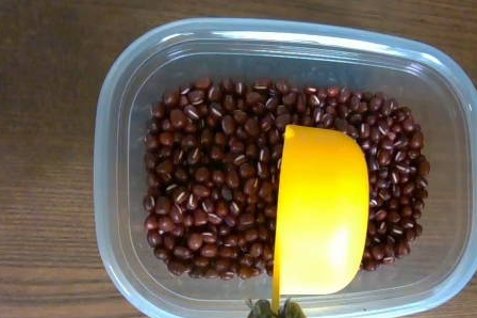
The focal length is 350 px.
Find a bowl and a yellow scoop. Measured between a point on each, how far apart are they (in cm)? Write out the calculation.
Bowl: pixel (247, 49), depth ≈ 13.7 cm
Yellow scoop: pixel (323, 199), depth ≈ 10.2 cm
Offset in the image plane ≈ 6.4 cm
Depth offset = 13.7 - 10.2 = 3.5 cm
Straight-line distance = sqrt(offset in the image plane^2 + depth offset^2) = sqrt(6.4^2 + 3.5^2) = 7.3 cm
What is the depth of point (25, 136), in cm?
17.8
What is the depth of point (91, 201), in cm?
18.4
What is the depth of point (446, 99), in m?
0.16
